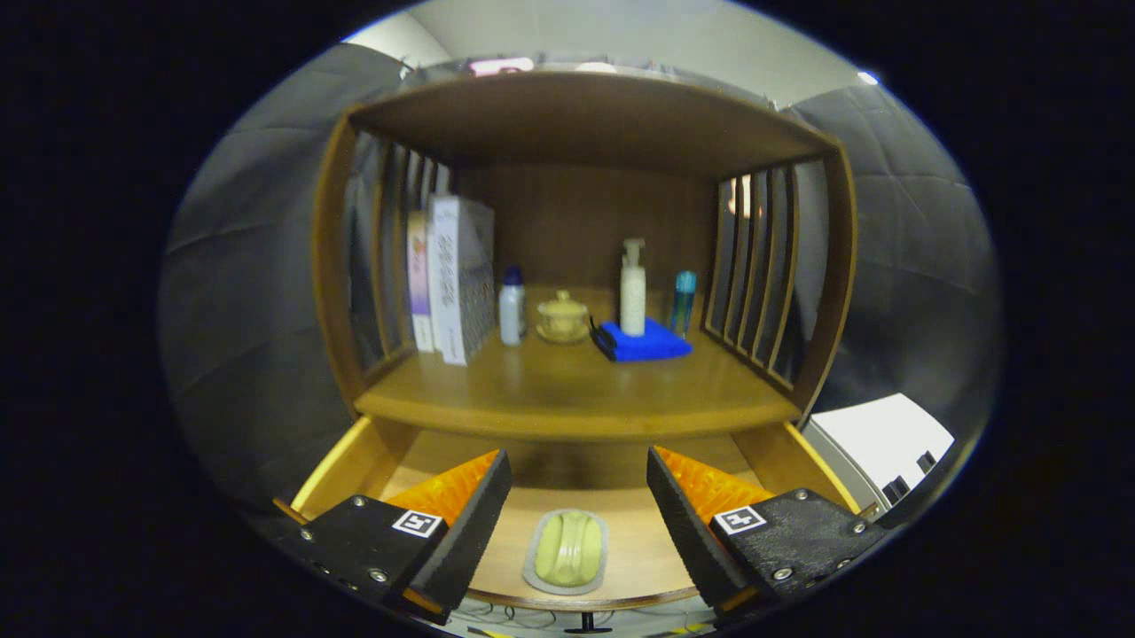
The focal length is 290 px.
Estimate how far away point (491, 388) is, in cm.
32.4
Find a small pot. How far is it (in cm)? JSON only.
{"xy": [561, 326], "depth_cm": 45.8}
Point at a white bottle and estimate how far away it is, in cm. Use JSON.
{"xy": [632, 295], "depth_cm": 47.9}
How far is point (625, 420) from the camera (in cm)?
28.0
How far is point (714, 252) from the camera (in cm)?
52.1
